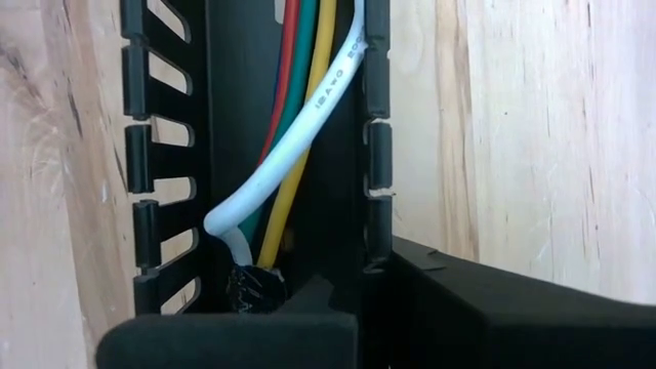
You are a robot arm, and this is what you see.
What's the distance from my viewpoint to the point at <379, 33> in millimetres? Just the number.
70
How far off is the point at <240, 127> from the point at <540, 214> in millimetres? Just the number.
102
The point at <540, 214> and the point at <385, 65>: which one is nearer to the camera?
point at <385, 65>
